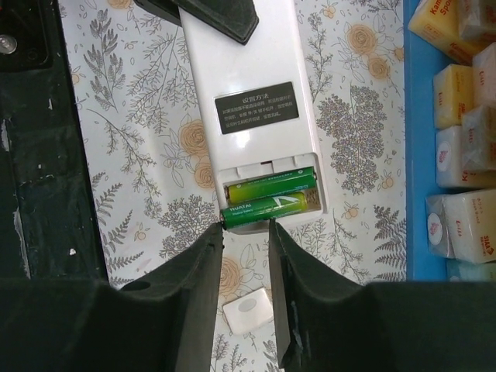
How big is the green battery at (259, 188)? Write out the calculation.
True size ≈ 4.3 cm
Opposite edges: (227, 196), (314, 176)
Apparent size = √((314 - 227)² + (196 - 176)²) = 89 px
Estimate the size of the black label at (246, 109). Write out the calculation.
True size ≈ 3.6 cm
Opposite edges: (219, 116), (295, 99)
Apparent size = √((295 - 219)² + (116 - 99)²) = 78 px
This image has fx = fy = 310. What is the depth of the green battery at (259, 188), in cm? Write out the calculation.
Depth = focal length × true size / apparent size = 310 × 4.3 / 89 = 15.0 cm
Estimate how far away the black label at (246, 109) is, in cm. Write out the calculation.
Depth = focal length × true size / apparent size = 310 × 3.6 / 78 = 14.3 cm
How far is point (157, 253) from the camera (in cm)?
30.6
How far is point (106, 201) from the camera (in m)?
0.302
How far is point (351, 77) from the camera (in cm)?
36.4
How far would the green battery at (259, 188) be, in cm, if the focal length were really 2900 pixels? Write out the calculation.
Depth = focal length × true size / apparent size = 2900 × 4.3 / 89 = 140.1 cm
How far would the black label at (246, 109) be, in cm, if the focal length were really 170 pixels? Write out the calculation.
Depth = focal length × true size / apparent size = 170 × 3.6 / 78 = 7.8 cm
